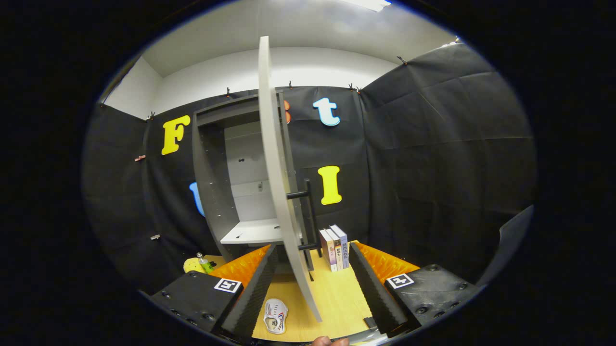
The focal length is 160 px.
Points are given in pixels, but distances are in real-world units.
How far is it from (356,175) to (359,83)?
90.8 centimetres

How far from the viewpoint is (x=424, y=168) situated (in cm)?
64.3

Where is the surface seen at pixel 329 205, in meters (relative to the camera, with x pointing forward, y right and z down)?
(1.040, 0.118, 0.201)

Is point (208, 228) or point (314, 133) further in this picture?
point (314, 133)

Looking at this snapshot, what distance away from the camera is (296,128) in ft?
3.273

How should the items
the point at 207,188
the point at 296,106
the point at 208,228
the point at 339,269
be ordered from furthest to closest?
the point at 296,106, the point at 208,228, the point at 339,269, the point at 207,188

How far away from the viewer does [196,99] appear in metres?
0.790

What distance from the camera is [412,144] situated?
695 mm

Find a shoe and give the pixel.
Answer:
(276, 315)

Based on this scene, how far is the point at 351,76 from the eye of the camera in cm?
105.2

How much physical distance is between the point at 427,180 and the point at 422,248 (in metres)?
0.445

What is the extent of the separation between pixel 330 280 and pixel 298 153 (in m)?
0.855

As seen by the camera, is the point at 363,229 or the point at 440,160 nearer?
the point at 440,160

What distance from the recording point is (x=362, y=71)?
1069 mm

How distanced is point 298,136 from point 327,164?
0.285m

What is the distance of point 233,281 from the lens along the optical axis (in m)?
0.069

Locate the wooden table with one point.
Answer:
(337, 302)

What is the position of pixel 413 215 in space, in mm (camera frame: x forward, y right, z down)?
(733, 569, 233)

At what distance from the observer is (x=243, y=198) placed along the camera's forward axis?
2.479ft

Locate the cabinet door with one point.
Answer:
(276,168)
